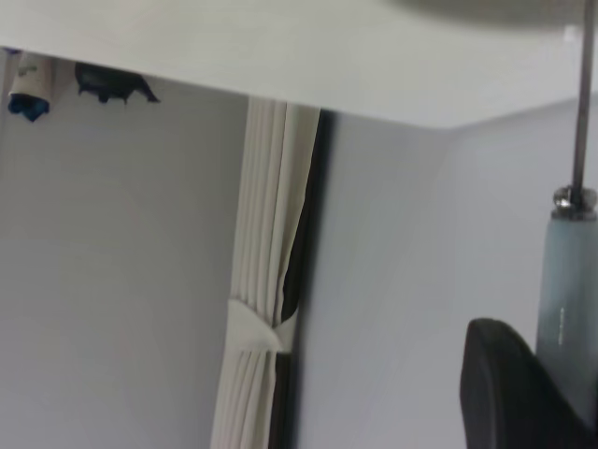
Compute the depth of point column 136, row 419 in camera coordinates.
I'd say 126.2 cm.
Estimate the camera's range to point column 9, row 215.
Roughly 119.3 cm.
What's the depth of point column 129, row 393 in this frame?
125.8 cm, roughly.
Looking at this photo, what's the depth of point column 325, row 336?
Maybe 98.5 cm.
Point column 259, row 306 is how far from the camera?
About 109.9 cm from the camera.
